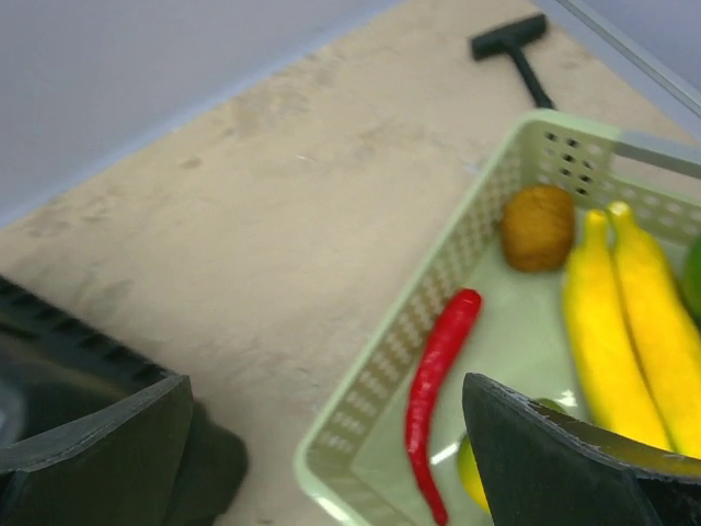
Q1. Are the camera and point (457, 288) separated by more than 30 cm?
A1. yes

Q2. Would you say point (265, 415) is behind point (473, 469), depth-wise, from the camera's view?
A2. yes

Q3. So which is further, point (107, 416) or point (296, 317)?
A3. point (296, 317)

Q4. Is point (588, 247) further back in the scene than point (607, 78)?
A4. no

